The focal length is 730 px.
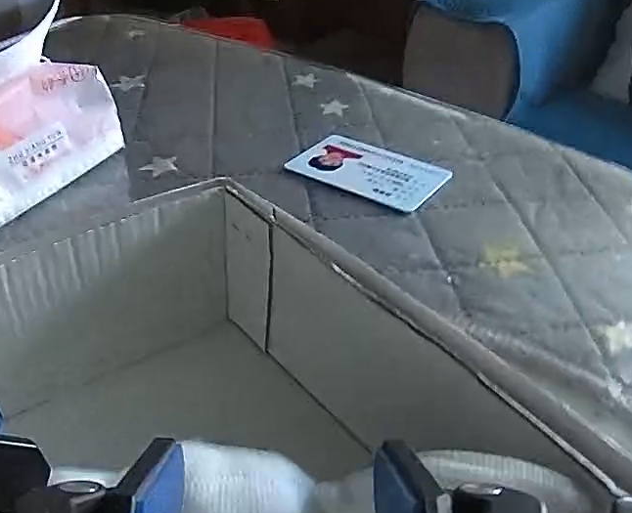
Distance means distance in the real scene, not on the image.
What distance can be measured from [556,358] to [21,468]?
8.94 inches

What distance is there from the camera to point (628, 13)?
1335 millimetres

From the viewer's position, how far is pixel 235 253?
0.29 m

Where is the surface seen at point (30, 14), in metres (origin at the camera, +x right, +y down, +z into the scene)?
(-1.306, -1.136, 3.060)

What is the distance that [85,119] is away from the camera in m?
0.41

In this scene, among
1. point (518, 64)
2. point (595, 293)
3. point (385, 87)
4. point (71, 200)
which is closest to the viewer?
point (595, 293)

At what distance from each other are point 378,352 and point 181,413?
0.08 m

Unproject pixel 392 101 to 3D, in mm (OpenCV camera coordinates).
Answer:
(55, -111, 509)

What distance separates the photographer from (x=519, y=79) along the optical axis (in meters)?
1.13

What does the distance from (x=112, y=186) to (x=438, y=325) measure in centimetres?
26.1

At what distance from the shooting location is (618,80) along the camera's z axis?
1.30 meters

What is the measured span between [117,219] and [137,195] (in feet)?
0.50

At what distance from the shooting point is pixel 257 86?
0.53 metres

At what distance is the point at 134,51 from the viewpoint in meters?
0.61

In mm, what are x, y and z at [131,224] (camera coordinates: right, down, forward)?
(-68, -12, 262)

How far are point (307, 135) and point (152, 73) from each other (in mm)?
169

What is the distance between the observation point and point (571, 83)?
1.31m

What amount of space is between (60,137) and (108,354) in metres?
0.17

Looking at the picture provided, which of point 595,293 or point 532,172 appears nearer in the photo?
point 595,293

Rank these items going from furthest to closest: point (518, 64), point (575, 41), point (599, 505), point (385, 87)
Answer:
point (575, 41), point (518, 64), point (385, 87), point (599, 505)

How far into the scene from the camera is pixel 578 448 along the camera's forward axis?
18.2cm

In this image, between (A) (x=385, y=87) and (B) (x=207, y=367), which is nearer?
(B) (x=207, y=367)
